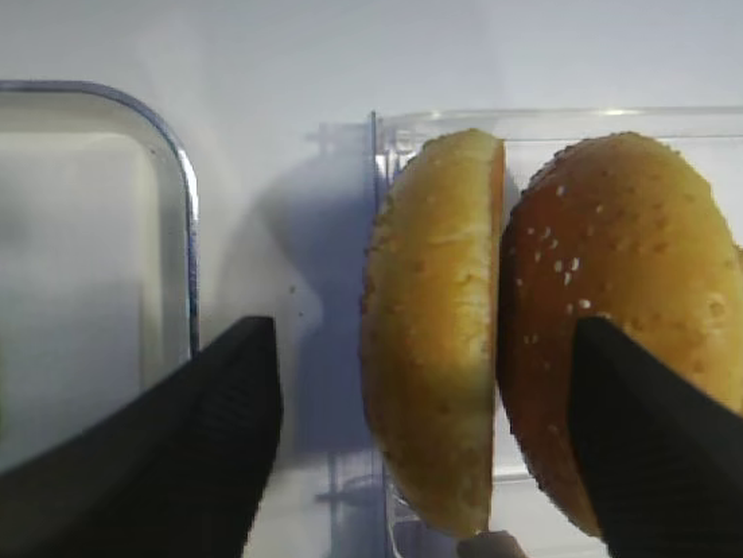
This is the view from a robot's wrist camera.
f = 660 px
Q: In the photo, does the seeded bun near 629,302 appear to the left of the hand?
A: no
